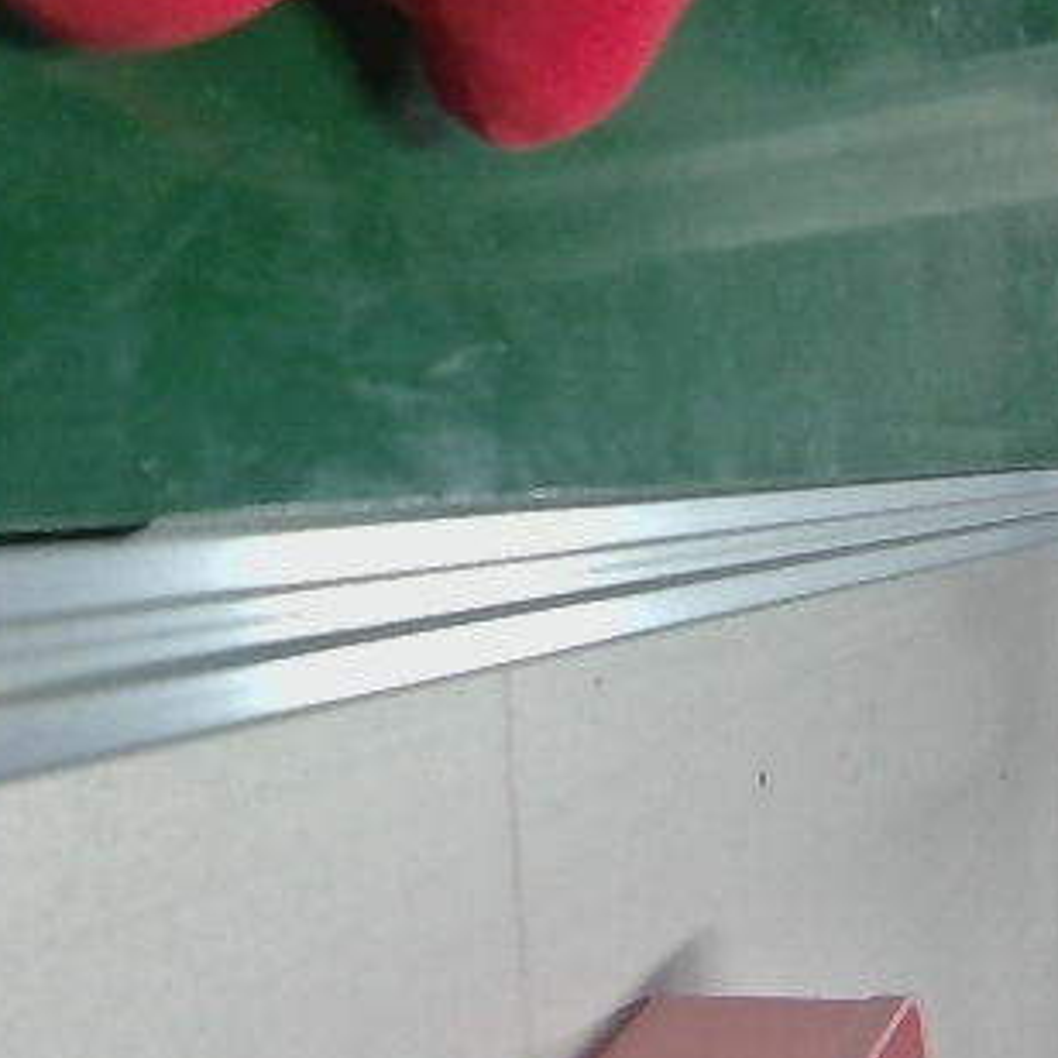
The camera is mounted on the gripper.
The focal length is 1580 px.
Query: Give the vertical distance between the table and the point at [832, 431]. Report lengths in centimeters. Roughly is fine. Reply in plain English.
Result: Measured up from the table, the point at [832, 431] is at 0 centimeters.
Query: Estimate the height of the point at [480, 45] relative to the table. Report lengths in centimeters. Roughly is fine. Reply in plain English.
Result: The point at [480, 45] is 2 centimeters above the table.
